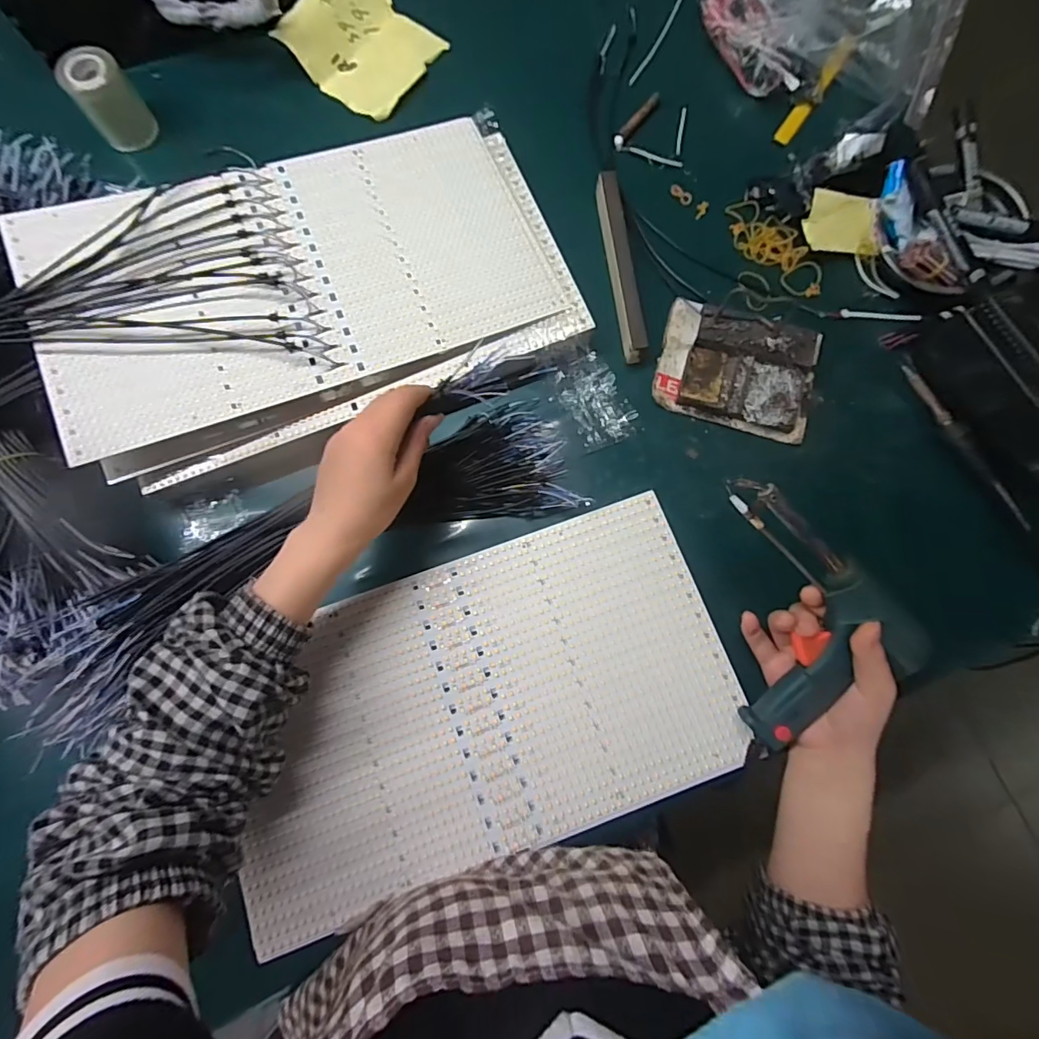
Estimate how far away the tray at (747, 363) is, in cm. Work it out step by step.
Edge pixels: (661, 353), (812, 390)
Physical size ~ 15.0 cm
Size in pixels = sqrt((812 - 661)**2 + (390 - 353)**2) = 155 px
Focal length ~ 500 px
Distance = focal length * physical size / size in pixels = 500 * 15.0 / 155 = 48.4 cm
